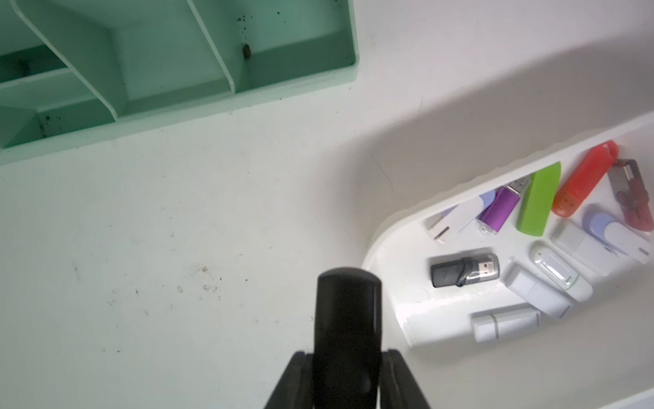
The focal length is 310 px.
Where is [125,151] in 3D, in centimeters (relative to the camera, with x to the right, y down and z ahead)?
(-15.8, -4.0, 25.5)

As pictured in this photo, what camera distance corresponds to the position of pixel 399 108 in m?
0.23

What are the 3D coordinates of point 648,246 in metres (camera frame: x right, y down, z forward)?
(0.266, 0.032, 0.235)

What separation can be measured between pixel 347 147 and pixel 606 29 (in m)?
0.21

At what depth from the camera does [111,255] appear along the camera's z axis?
0.890 ft

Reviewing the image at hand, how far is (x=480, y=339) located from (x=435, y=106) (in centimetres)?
18.9

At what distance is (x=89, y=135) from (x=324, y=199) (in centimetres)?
16.7

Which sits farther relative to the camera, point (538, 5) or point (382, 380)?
point (538, 5)

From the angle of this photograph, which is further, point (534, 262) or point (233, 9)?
point (534, 262)

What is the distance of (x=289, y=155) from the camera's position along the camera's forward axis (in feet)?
0.80

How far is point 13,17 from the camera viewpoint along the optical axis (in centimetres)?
17.7

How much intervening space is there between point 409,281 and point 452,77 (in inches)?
6.16

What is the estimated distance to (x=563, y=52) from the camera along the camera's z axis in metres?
0.22

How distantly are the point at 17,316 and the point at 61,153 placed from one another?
14.2cm

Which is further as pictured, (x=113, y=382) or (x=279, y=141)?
(x=113, y=382)

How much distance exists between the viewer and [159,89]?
0.716 ft

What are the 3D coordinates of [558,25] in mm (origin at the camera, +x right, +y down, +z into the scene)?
(174, -126, 213)

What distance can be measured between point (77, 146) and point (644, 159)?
1.473 feet

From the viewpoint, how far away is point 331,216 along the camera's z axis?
25.1 centimetres

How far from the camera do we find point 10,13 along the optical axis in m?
0.17

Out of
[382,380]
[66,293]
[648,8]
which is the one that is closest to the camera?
[382,380]

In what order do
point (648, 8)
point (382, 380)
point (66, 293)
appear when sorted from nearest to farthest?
point (382, 380) → point (648, 8) → point (66, 293)

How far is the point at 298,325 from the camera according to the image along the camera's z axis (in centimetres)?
27.0
